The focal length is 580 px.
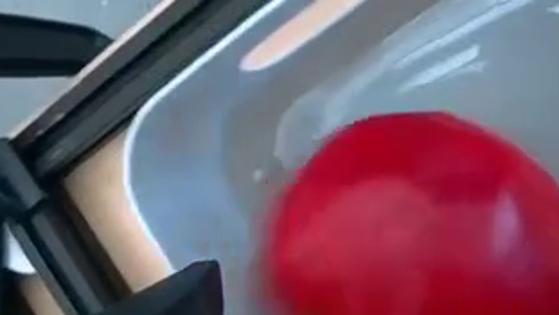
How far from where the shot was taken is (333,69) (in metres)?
0.199

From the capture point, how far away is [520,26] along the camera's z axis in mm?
187

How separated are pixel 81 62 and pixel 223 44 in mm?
216

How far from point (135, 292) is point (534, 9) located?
0.198 m

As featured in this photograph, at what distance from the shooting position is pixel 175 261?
6.08 inches

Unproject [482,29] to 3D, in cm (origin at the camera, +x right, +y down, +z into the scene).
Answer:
(6.9, -4.3, 19.1)

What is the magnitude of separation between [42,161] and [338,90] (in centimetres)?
12.6

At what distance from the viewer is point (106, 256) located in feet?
0.870

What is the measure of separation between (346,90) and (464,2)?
0.051 m

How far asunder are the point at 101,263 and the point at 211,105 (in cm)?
12.6

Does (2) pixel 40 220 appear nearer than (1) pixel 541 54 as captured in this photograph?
No

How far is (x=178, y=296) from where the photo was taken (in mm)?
89

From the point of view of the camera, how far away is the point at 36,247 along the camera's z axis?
257 millimetres

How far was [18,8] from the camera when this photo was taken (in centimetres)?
133.4

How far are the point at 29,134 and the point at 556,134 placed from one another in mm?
203

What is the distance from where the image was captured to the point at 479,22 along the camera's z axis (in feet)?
0.627

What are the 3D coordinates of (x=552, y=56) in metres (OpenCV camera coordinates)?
(0.090, -0.034, 0.184)

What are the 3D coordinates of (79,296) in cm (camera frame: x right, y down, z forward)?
(-8.4, 5.9, 25.7)

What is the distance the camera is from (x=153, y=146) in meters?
0.159
